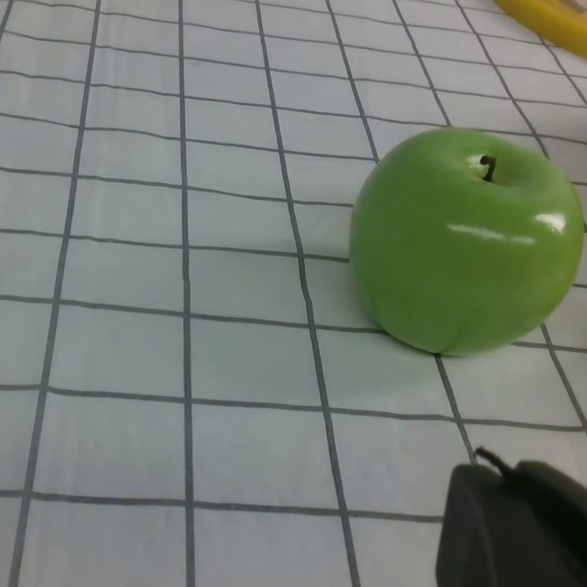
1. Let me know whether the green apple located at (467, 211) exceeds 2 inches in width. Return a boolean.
True
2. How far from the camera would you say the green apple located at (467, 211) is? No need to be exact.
26 centimeters
